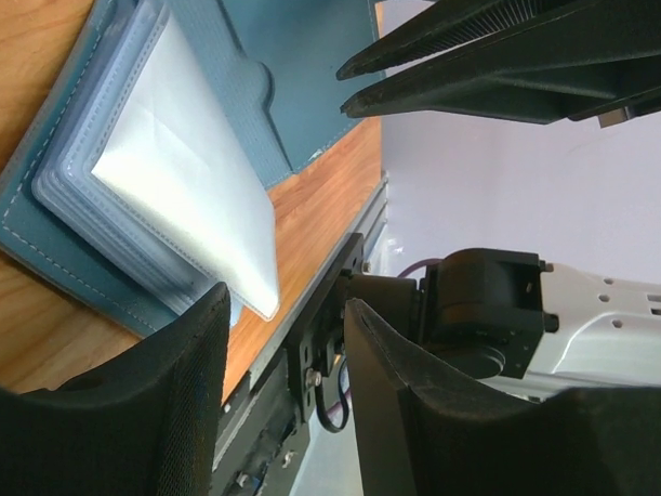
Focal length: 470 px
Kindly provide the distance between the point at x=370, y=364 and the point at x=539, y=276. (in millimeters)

266 mm

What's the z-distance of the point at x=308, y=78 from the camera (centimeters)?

17.0 cm

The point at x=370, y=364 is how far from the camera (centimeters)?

9.8 cm

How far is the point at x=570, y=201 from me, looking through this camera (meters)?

0.608 m

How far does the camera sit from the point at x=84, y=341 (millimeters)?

121 mm

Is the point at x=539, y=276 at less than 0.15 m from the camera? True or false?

false

